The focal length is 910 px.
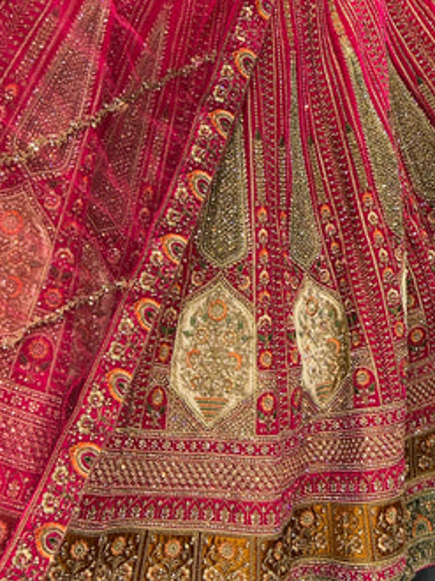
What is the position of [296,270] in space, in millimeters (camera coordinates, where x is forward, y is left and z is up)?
(1044, -90, 23)

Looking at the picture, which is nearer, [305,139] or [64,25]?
[64,25]

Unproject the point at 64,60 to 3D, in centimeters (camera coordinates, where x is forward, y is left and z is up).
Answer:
(88, 15, 22)

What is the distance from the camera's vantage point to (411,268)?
3.75ft

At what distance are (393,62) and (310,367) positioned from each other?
42cm

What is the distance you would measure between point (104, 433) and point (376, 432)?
0.36m

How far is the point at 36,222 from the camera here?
2.79 ft

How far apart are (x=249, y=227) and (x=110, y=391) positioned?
26 cm

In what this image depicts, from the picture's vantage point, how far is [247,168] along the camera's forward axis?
1011mm

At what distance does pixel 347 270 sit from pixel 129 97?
327 mm

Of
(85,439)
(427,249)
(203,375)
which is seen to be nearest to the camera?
(85,439)

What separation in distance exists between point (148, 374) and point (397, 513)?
1.13 feet

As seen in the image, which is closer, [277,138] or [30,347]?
[30,347]

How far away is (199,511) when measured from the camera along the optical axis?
0.97 meters

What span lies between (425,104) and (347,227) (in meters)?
0.22

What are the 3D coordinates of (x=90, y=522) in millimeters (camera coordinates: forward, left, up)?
(941, 132, -241)

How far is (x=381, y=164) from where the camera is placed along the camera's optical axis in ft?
3.59

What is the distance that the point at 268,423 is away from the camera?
0.98m

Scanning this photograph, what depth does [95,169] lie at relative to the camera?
0.90 meters

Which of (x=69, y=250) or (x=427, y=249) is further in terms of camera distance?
(x=427, y=249)

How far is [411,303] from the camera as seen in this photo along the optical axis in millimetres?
1144

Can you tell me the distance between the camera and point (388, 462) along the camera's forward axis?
3.44 feet

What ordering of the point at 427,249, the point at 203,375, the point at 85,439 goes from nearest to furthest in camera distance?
the point at 85,439, the point at 203,375, the point at 427,249
